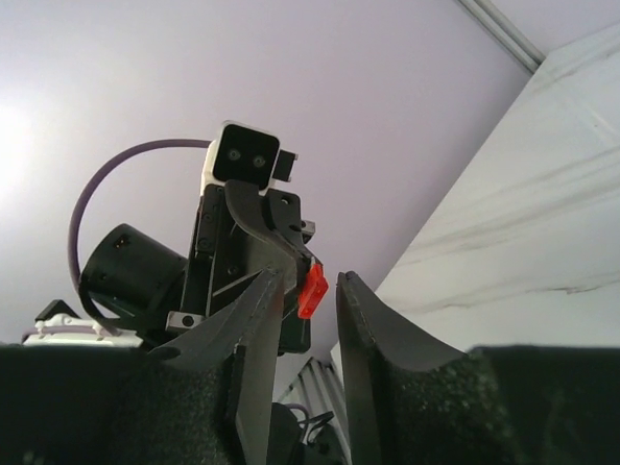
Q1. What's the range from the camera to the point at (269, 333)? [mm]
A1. Roughly 106 mm.

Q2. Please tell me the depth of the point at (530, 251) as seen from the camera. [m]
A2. It's roughly 0.470 m from the lens.

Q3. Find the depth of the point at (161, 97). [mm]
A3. It's about 700 mm away.

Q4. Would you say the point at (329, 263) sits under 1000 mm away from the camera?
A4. yes

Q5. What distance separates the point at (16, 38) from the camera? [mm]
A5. The camera is 652 mm from the point at (16, 38).

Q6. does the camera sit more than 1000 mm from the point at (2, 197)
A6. no

